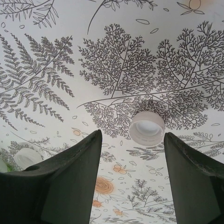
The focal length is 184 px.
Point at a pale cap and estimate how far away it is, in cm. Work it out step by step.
Pixel: (146, 128)
Opposite edges: (129, 128), (164, 128)
Apparent size = 164 − 129 = 35 px
True size ≈ 3.1 cm
Distance from the camera = focal length × true size / apparent size = 184 × 3.1 / 35 = 16.3 cm
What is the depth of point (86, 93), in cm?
16.4
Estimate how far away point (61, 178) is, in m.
0.07
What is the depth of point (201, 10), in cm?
11.0
